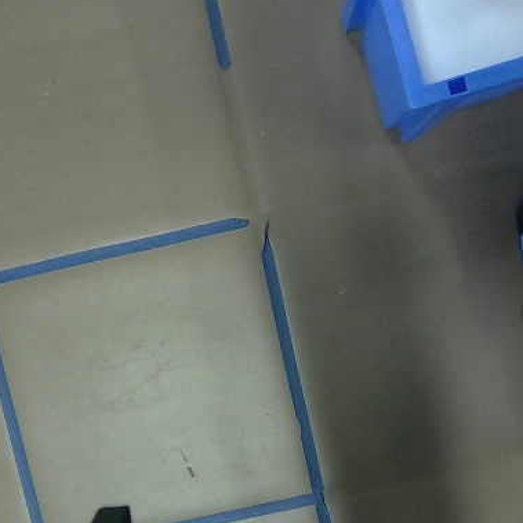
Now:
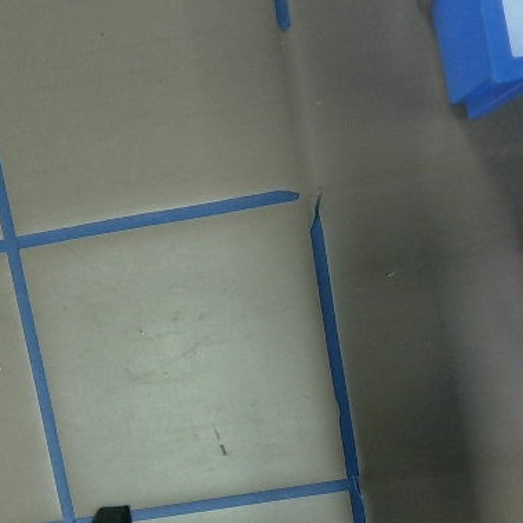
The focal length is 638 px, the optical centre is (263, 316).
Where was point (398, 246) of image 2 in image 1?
[345, 265]
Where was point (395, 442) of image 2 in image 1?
[356, 454]
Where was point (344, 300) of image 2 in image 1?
[298, 319]
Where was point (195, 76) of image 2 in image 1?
[144, 116]
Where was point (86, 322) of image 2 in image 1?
[51, 354]
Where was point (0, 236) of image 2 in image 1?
out of view
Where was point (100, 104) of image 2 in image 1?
[55, 146]
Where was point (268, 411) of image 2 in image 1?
[232, 431]
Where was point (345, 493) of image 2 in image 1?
[311, 507]
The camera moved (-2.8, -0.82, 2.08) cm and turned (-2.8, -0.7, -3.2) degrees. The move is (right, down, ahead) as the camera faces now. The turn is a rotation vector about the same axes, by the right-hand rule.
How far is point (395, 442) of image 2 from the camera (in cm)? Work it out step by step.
Match in image 1: (356, 454)
Lens distortion: small
Corrected for the turn = (356, 454) rotated by (2.8, 0.7, 3.2) degrees = (356, 427)
Shift in x = 356 − 395 = -39 px
Pixels from centre = 356 − 263 = 93 px
Depth = (focal length × move right − pixels from centre × move ahead) ÷ shift = (638 × (-2.8) − 93 × 2.08) ÷ (-39) = (-1786.4 − 193.44) ÷ (-39) = -1979.84 ÷ (-39) = 50.8 cm
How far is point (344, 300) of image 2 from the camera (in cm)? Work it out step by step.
Match in image 1: (298, 319)
Lens distortion: small
Corrected for the turn = (298, 319) rotated by (2.8, 0.7, 3.2) degrees = (307, 290)
Shift in x = 307 − 344 = -37 px
Pixels from centre = 307 − 263 = 44 px
Depth = (focal length × move right − pixels from centre × move ahead) ÷ shift = (638 × (-2.8) − 44 × 2.08) ÷ (-37) = (-1786.4 − 91.52) ÷ (-37) = -1877.92 ÷ (-37) = 50.8 cm
